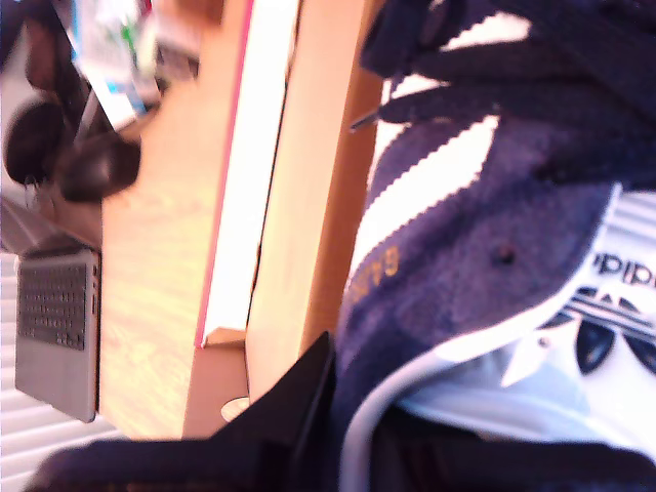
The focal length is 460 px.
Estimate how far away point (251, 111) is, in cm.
38.7
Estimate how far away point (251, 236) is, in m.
0.40
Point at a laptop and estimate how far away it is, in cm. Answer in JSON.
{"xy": [56, 319], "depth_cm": 70.5}
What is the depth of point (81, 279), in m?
0.66
